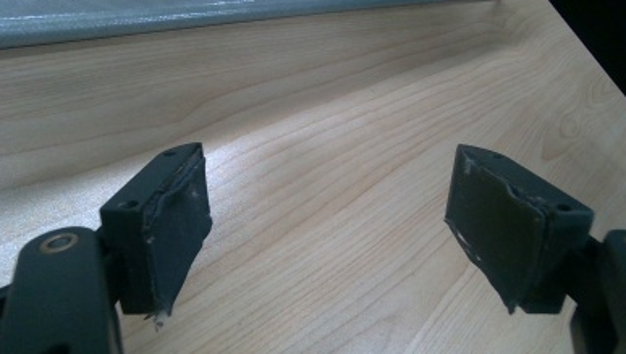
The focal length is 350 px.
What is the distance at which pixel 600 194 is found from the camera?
1.027ft

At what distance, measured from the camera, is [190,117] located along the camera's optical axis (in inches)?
6.01

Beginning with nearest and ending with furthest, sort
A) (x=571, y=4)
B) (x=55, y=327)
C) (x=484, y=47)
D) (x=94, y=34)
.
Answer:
(x=55, y=327) → (x=94, y=34) → (x=484, y=47) → (x=571, y=4)

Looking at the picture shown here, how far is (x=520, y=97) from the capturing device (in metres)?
0.31

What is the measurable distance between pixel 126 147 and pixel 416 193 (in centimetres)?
14.8

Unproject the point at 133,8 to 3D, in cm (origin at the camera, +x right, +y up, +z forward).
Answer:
(-8.2, 7.7, 15.6)

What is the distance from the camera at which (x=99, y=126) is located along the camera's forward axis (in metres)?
0.13

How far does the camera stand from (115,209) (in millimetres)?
67

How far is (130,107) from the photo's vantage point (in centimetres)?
14.2

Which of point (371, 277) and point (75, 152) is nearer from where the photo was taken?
point (75, 152)

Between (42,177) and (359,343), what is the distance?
13.6 cm

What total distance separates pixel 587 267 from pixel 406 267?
0.11 meters

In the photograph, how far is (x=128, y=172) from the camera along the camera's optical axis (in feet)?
0.43

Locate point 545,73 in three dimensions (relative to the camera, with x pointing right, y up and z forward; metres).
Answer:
(0.244, 0.109, 0.368)

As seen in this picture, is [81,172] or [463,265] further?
[463,265]

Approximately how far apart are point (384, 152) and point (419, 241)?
2.08 inches

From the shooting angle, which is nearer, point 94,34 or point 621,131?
point 94,34

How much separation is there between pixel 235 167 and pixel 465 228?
3.76 inches

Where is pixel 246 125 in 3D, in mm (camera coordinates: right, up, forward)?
(-31, 24, 165)

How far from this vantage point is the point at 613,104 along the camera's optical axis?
1.410 ft

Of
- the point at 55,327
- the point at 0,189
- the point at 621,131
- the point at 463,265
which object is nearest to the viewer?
the point at 55,327

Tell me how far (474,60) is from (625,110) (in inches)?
11.39

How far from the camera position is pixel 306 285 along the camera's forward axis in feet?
0.48
